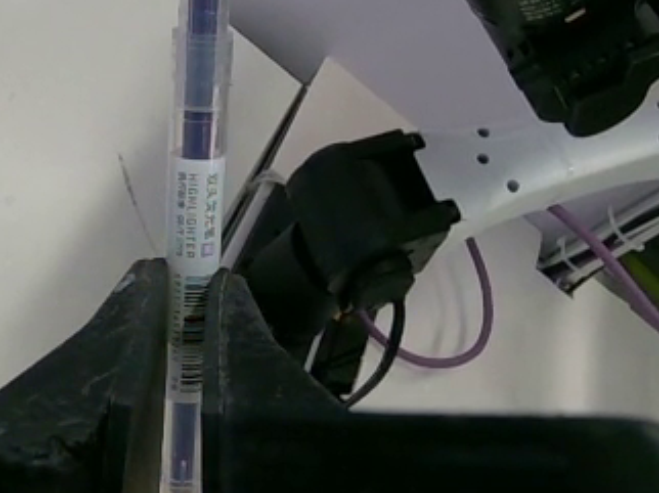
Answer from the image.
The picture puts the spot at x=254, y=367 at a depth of 10 cm.
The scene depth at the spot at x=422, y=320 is 64 cm.
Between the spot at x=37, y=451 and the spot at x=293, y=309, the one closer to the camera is the spot at x=37, y=451.
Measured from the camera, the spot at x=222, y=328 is 11 cm away.
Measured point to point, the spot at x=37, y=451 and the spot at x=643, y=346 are 85 cm apart.
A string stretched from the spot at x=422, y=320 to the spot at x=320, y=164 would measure 23 cm.
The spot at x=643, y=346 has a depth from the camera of 84 cm.
